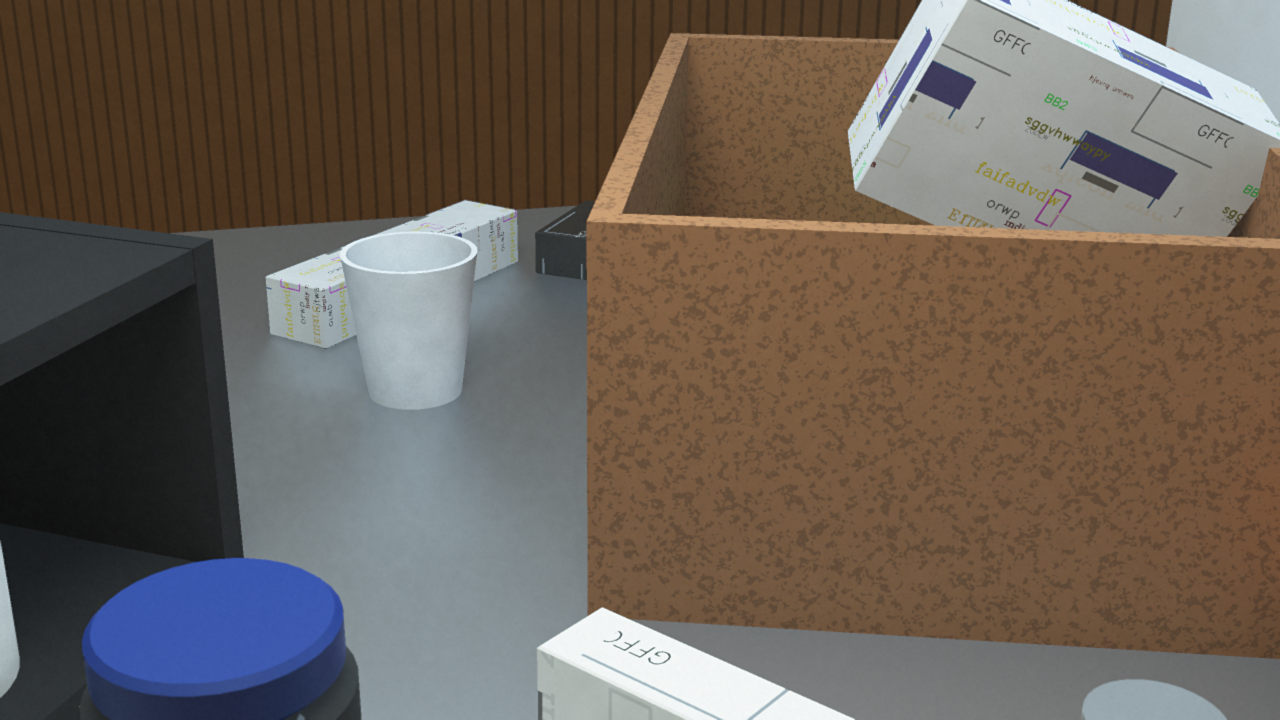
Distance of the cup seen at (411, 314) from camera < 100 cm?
Yes
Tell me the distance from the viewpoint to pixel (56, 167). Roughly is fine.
335 cm
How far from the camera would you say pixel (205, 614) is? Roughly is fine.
37 cm
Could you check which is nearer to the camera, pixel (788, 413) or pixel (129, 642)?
Pixel (129, 642)
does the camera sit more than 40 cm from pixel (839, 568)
Yes
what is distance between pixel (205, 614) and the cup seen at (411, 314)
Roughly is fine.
44 cm
